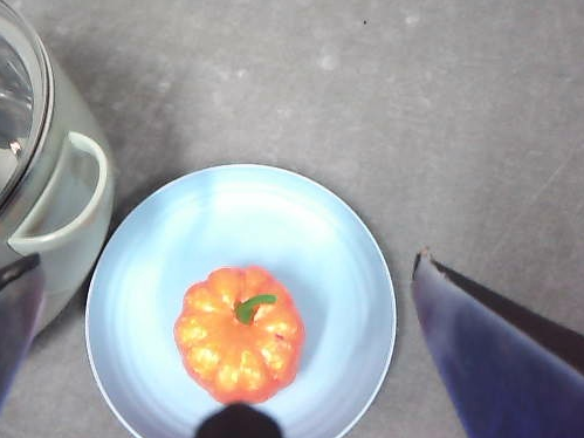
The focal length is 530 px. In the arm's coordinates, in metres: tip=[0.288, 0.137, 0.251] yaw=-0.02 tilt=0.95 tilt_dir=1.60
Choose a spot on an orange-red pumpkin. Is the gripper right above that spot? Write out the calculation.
Orange-red pumpkin: pixel (239, 337)
Going straight down, the gripper lands at: (251, 402)
Offset right in the picture ≈ -0.006 m
Offset up in the picture ≈ 0.032 m
Picture right, in the arm's axes = (cos(yaw), sin(yaw)) = (cos(-0.02), sin(-0.02)) = (1.000, -0.020)
Picture up, in the arm's axes = (-sin(yaw), cos(yaw)) = (0.020, 1.000)
Move = offset right × picture right + offset up × picture up = -0.006 × (1.000, -0.020) + 0.032 × (0.020, 1.000) = (-0.005, 0.032) m
Target = tip + move = (0.288, 0.137) + (-0.005, 0.032) = (0.283, 0.169) m
Length of the move = √((-0.005)² + 0.032²) = 0.032 m
Lined up (within 0.02 m)? 0.032 ≥ 0.02, so no
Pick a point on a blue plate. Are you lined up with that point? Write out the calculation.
Blue plate: pixel (314, 226)
Going straight down, the gripper lands at: (251, 402)
Offset right in the picture ≈ 0.047 m
Offset up in the picture ≈ 0.121 m
Picture right, in the arm's axes = (cos(yaw), sin(yaw)) = (cos(-0.02), sin(-0.02)) = (1.000, -0.020)
Picture up, in the arm's axes = (-sin(yaw), cos(yaw)) = (0.020, 1.000)
Move = offset right × picture right + offset up × picture up = 0.047 × (1.000, -0.020) + 0.121 × (0.020, 1.000) = (0.049, 0.120) m
Target = tip + move = (0.288, 0.137) + (0.049, 0.120) = (0.337, 0.257) m
Length of the move = √(0.049² + 0.120²) = 0.130 m
Lined up (within 0.02 m)? 0.130 ≥ 0.02, so no
